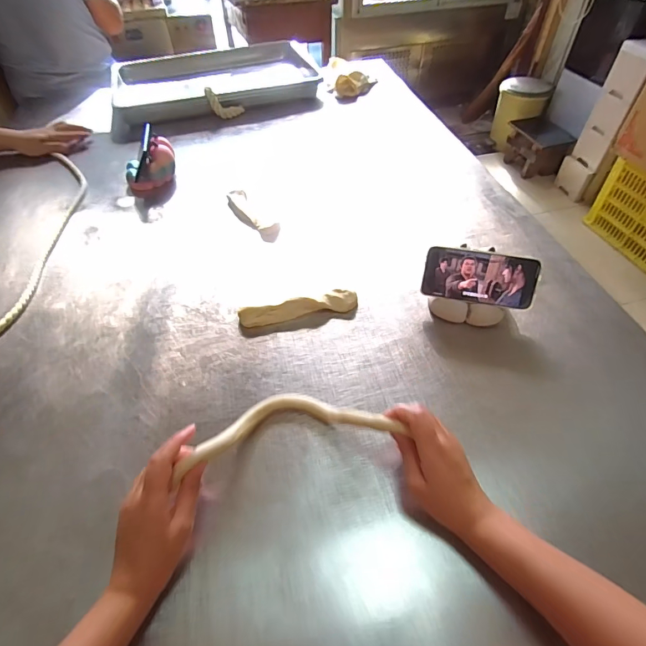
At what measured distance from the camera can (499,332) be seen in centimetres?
56.4

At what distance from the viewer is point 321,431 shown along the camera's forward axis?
0.47 meters

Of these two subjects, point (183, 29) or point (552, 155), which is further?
point (552, 155)

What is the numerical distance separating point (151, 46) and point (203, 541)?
2.05 meters

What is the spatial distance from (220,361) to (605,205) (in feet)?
6.07

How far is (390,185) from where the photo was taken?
33.51 inches

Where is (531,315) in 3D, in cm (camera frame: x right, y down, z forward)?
(31.2, -1.1, 58.9)

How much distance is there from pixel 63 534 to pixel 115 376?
19.0cm

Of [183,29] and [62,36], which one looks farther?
[183,29]

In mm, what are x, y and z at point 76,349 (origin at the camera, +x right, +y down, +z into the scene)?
(-340, 37, 542)

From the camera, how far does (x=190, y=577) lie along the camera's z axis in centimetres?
37.9

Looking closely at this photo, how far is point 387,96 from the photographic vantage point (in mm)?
1146

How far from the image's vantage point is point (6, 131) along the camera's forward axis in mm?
847

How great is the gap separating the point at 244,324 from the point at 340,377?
16.4cm

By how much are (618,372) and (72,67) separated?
1619 mm

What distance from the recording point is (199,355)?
0.54 metres

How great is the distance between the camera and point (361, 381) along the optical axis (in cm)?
52.0

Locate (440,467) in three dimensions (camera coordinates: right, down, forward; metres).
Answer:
(0.113, 0.139, 0.375)

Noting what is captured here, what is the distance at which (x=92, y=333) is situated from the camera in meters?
0.56

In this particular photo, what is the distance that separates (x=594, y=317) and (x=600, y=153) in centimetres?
164.8

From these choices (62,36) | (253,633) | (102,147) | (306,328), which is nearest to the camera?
(253,633)

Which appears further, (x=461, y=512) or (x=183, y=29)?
(x=183, y=29)

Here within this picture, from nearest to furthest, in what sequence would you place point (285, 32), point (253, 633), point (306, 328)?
1. point (253, 633)
2. point (306, 328)
3. point (285, 32)
